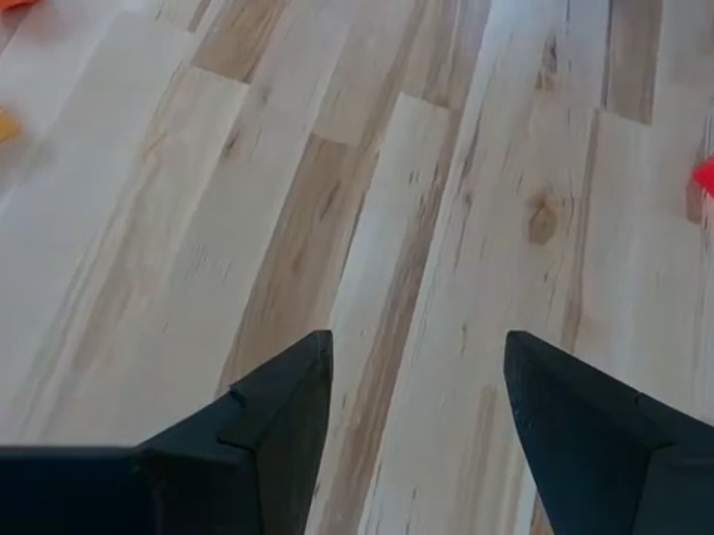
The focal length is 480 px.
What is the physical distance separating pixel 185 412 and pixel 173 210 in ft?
0.36

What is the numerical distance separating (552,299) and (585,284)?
25 mm

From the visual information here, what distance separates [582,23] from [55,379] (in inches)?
16.24

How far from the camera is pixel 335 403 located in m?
0.26

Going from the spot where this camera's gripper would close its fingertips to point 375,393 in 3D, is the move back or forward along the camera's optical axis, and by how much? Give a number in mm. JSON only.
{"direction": "forward", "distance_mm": 150}

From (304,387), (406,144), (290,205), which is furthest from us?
(406,144)

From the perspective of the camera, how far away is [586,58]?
34.3 centimetres

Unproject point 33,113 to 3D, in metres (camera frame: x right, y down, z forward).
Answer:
(-0.181, -0.086, 0.279)

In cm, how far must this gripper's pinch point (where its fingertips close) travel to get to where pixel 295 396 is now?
4.4

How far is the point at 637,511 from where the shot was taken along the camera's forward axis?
0.198 ft

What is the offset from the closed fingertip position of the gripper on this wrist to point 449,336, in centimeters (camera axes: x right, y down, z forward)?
(3.7, 1.9, 16.4)

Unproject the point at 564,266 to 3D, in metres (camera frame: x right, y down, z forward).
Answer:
(0.130, 0.000, 0.294)

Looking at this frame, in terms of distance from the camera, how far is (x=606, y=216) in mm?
307

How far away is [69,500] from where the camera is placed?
36 millimetres

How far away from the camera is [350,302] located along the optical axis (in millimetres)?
271

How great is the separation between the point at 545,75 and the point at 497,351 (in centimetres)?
20.1

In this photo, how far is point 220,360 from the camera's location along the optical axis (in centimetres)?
25.4

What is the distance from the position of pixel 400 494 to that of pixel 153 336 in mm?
151

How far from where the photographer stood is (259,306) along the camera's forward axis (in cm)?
26.4

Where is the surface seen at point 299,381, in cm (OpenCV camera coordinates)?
(-0.9, 1.8, 7.8)

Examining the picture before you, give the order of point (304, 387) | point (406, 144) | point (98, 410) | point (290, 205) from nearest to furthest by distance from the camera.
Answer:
point (304, 387) → point (98, 410) → point (290, 205) → point (406, 144)

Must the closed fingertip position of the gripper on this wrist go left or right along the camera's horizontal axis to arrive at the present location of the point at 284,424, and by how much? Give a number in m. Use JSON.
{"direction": "left", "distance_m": 0.026}

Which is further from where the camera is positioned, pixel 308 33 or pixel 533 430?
pixel 308 33

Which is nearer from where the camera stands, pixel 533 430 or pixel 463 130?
pixel 533 430

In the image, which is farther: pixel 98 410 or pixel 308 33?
pixel 308 33

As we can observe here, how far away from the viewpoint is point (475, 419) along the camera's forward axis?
262 mm

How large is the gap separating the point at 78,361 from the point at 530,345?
23.2 centimetres
